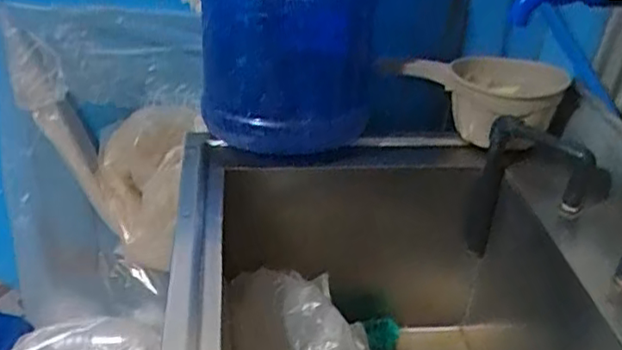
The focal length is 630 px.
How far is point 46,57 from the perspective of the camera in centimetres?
117.3

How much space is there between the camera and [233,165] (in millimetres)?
947

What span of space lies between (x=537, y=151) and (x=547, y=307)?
246mm

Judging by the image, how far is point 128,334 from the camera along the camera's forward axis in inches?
38.98

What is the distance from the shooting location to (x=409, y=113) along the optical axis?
3.597 feet

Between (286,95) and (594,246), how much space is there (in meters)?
0.500

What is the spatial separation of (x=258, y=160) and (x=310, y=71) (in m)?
0.166

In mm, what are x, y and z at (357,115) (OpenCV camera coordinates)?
(76, -98, 1044)

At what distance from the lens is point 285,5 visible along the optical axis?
36.32 inches

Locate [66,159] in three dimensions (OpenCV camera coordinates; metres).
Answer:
(-0.444, -0.029, 1.144)

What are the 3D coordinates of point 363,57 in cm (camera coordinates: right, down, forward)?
(8.4, -18.7, 100.1)

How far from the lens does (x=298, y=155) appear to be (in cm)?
102.7

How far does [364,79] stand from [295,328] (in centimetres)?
41.3

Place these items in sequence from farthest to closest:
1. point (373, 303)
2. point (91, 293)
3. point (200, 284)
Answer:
point (91, 293)
point (373, 303)
point (200, 284)

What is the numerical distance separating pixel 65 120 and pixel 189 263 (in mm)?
529

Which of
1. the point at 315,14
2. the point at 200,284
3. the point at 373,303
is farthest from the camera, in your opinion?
the point at 373,303

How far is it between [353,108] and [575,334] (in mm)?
487

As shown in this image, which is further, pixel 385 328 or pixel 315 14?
pixel 385 328

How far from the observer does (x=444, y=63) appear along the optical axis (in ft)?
3.660

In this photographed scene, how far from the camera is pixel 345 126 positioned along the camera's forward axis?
3.414ft

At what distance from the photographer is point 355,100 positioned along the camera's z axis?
1034 millimetres

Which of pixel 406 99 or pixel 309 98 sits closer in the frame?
pixel 309 98

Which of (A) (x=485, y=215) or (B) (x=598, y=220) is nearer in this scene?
(B) (x=598, y=220)
